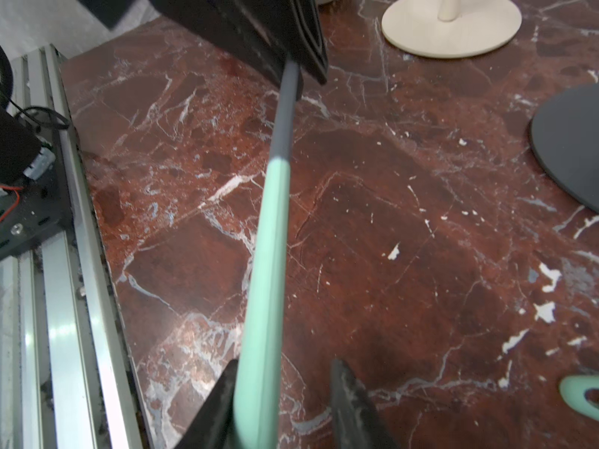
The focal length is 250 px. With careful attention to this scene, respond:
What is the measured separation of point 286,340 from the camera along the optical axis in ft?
0.509

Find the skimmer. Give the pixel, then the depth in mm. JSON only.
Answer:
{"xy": [264, 253], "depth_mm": 79}

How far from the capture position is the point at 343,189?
20.6 cm

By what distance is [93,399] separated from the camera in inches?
5.92

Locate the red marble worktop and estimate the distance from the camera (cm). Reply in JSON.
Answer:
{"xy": [400, 253], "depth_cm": 17.6}

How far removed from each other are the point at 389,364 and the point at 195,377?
0.376 ft

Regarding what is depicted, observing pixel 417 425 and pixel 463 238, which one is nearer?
pixel 417 425

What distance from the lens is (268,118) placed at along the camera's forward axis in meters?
0.257

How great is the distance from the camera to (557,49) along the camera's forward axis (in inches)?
10.20

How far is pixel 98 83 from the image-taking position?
1.086 ft

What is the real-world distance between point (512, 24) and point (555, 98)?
111 mm

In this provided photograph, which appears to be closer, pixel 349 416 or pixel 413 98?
pixel 349 416

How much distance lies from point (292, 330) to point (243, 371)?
0.288 feet

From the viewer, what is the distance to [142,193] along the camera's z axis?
0.742 feet

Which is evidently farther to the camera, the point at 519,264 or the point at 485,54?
the point at 485,54

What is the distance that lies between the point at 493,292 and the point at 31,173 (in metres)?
0.391

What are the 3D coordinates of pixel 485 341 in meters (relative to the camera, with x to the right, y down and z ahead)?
(0.103, 0.061, 0.147)

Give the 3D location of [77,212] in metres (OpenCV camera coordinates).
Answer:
(-0.205, -0.010, 0.221)

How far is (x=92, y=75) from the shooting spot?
1.129 ft
